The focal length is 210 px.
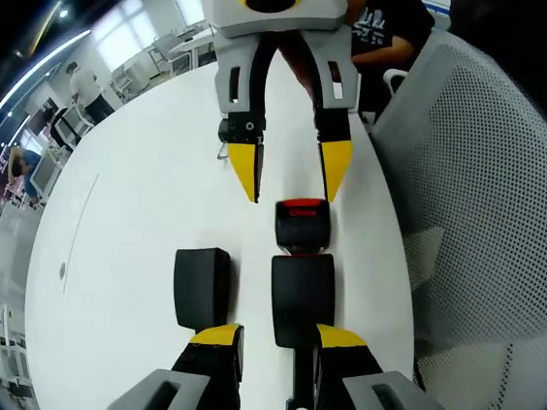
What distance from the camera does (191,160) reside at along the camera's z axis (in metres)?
0.278

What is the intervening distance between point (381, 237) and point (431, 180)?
3.31 inches

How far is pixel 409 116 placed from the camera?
18.7 centimetres

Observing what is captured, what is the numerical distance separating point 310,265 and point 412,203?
5.70 inches

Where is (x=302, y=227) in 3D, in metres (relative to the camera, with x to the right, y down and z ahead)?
(0.024, 0.019, 0.172)

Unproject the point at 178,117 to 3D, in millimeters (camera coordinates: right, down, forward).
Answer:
(-188, -180, 357)

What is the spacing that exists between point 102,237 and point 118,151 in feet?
0.735

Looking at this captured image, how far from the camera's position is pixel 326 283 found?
14.1 centimetres

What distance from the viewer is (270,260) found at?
18.8 centimetres

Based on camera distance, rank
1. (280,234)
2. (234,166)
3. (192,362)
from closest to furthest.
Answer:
(192,362) < (234,166) < (280,234)

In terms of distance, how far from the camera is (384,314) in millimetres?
144

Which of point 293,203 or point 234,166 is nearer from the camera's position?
point 234,166

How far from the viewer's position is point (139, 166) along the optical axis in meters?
0.308

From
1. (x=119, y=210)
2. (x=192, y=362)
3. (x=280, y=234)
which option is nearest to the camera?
(x=192, y=362)

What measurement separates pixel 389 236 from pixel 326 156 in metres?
0.109

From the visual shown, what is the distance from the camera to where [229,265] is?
18.8 centimetres

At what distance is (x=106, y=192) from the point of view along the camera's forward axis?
30.1cm

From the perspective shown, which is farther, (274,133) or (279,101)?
(279,101)

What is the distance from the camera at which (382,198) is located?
0.653 ft

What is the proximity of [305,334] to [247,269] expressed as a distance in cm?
8.3

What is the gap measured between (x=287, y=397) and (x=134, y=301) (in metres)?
0.202

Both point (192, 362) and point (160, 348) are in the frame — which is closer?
point (192, 362)

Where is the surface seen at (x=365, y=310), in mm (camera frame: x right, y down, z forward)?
(81, 91, 150)
